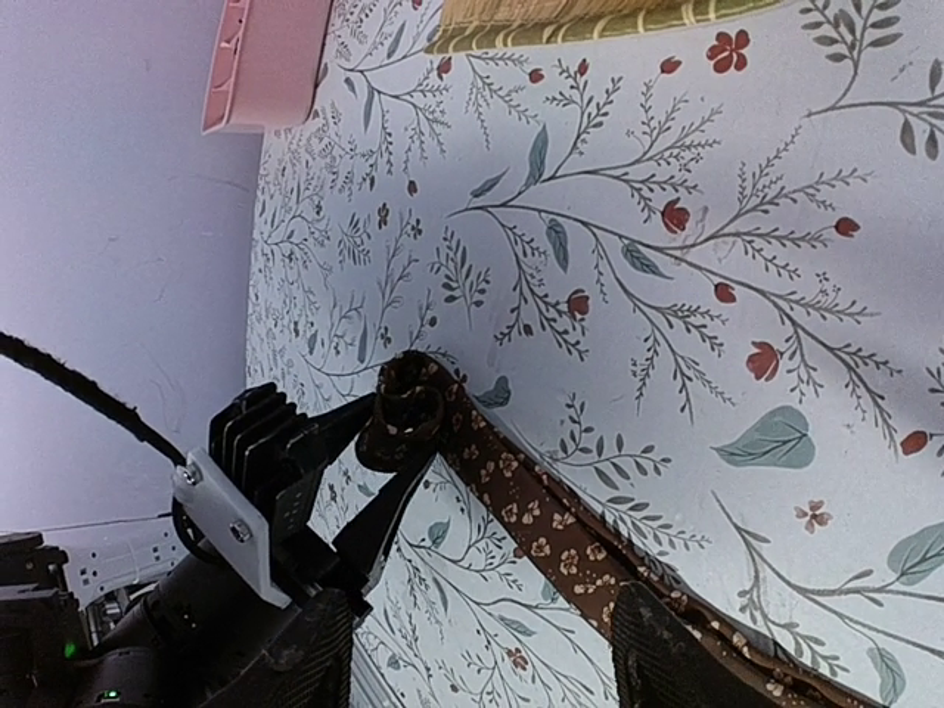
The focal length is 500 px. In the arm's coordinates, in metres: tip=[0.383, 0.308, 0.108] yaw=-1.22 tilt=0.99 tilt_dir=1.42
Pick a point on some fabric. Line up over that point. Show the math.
Fabric: at (664, 242)
Where the gripper would land: (709, 497)
Offset right in the image ≈ -0.017 m
Offset up in the image ≈ 0.085 m
Image right, in the arm's axes = (cos(yaw), sin(yaw)) = (cos(-1.22), sin(-1.22)) = (0.344, -0.939)
Image up, in the arm's axes = (-sin(yaw), cos(yaw)) = (0.939, 0.344)
Move = offset right × image right + offset up × image up = -0.017 × (0.344, -0.939) + 0.085 × (0.939, 0.344) = (0.074, 0.045) m
New position = tip + move = (0.383, 0.308) + (0.074, 0.045) = (0.457, 0.353) m
Length of the move = √(0.074² + 0.045²) = 0.087 m
Lined up before moving (within 0.02 m)? 0.087 ≥ 0.02, so no
